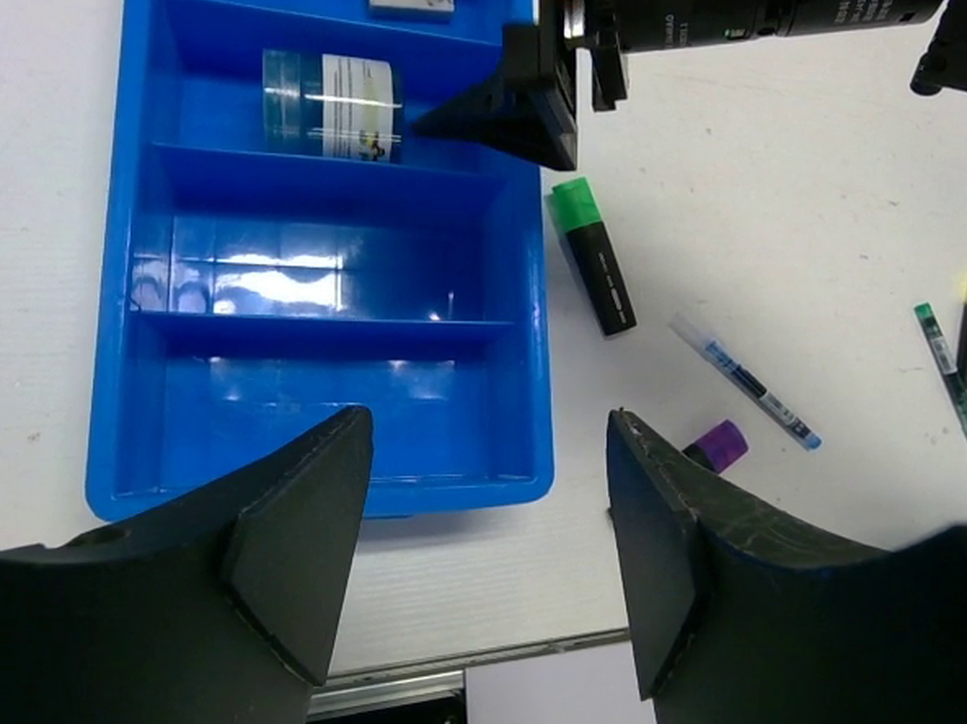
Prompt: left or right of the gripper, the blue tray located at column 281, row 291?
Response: left

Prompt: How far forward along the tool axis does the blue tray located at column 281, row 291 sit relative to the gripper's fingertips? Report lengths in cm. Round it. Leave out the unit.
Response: 17

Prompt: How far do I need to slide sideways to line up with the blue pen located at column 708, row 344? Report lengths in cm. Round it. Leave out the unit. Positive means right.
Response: 14

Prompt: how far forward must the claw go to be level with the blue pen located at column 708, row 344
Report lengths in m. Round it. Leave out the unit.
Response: 0.20

